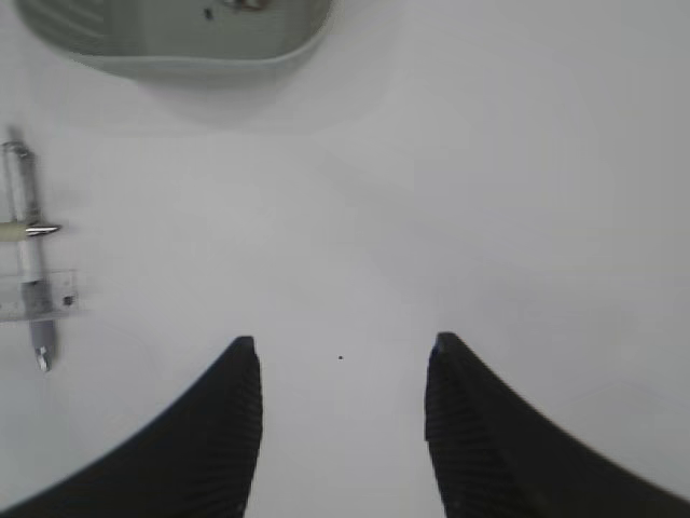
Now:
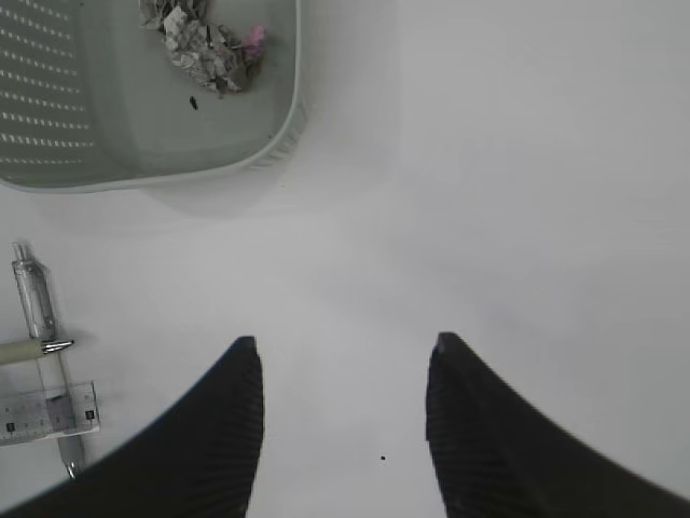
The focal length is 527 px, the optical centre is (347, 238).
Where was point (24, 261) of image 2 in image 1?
[15, 145]
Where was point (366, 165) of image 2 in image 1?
[363, 98]
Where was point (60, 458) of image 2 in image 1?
[31, 342]
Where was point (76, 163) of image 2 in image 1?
[89, 48]
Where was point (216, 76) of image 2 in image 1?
out of view
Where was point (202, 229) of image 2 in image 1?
[201, 136]
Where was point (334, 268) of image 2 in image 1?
[323, 188]
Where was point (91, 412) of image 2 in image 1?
[69, 298]
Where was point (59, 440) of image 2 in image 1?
[32, 324]
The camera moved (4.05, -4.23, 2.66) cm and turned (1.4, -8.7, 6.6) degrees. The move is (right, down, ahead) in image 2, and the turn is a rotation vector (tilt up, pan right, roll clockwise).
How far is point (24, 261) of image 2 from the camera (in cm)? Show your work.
In image 1: (15, 145)
Lens distortion: small
Without the rotation = (15, 145) rotated by (-1.4, 8.7, -6.6) degrees = (112, 196)
Parallax in x = 112 - 24 = 88 px
Pixels from centre = 112 - 347 = -235 px
Depth = (focal length × move right - pixels from centre × move ahead) / parallax = (527 × 4.05 - (-235) × 2.66) / 88 = (2134.35 - (-625.1)) / 88 = 2759.45 / 88 = 31.4 cm
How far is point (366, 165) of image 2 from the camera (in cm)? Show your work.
In image 1: (363, 98)
Lens distortion: small
Without the rotation = (363, 98) rotated by (-1.4, 8.7, -6.6) degrees = (428, 104)
Parallax in x = 428 - 366 = 62 px
Pixels from centre = 428 - 347 = 81 px
Depth = (focal length × move right - pixels from centre × move ahead) / parallax = (527 × 4.05 - 81 × 2.66) / 62 = (2134.35 - 215.46) / 62 = 1918.89 / 62 = 30.9 cm
